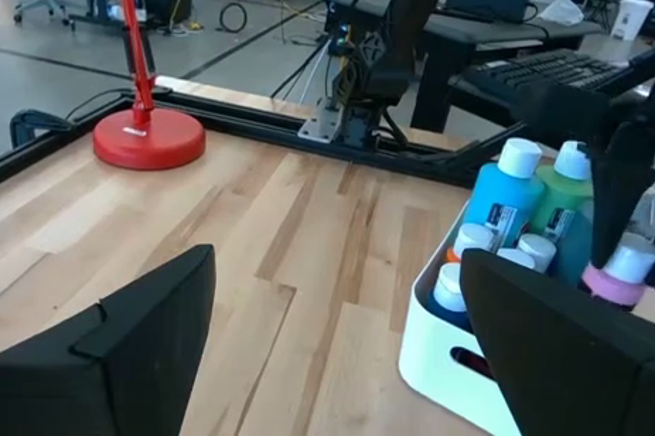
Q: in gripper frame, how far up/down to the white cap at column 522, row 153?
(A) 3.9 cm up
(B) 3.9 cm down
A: B
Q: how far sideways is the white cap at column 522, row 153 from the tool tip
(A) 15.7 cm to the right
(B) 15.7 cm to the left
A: A
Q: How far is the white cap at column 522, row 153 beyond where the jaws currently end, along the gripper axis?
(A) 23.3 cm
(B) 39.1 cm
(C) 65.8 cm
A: A
